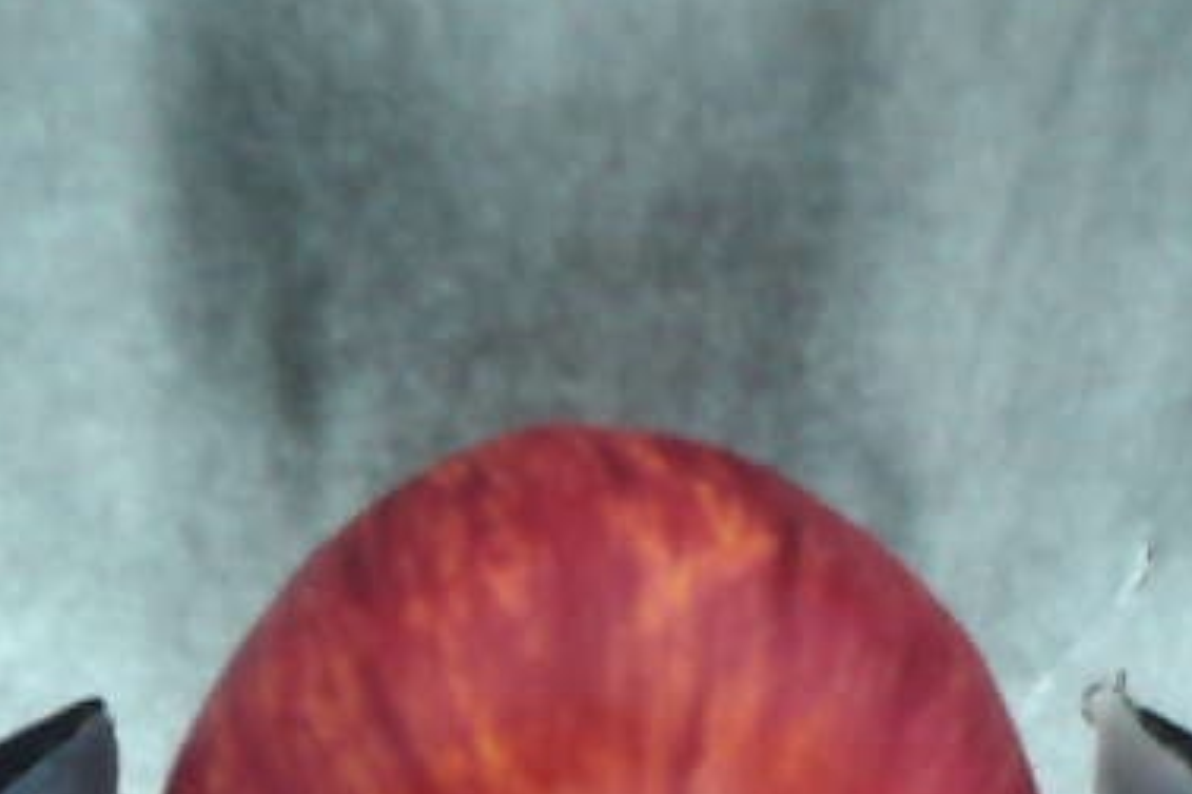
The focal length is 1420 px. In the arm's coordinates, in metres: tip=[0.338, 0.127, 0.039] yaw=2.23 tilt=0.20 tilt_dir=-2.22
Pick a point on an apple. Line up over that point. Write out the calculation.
Apple: pixel (605, 782)
Going straight down, the gripper lands at: (624, 735)
Offset right in the picture ≈ 0.001 m
Offset up in the picture ≈ 0.011 m, after correcting for the viewing angle (in raw pixels, the point is below the landing spot)
Picture right, in the arm's axes = (cos(yaw), sin(yaw)) = (cos(2.23), sin(2.23)) = (-0.612, 0.790)
Picture up, in the arm's axes = (-sin(yaw), cos(yaw)) = (-0.790, -0.612)
Move = offset right · picture right + offset up · picture up = 0.001 · (-0.612, 0.790) + 0.011 · (-0.790, -0.612) = (-0.009, -0.006) m
Goal = tip + move = (0.338, 0.127) + (-0.009, -0.006) = (0.329, 0.121) m
Length of the move = √((-0.009)² + (-0.006)²) = 0.011 m
Lined up before the move (within 0.02 m)? 0.011 < 0.02, so yes
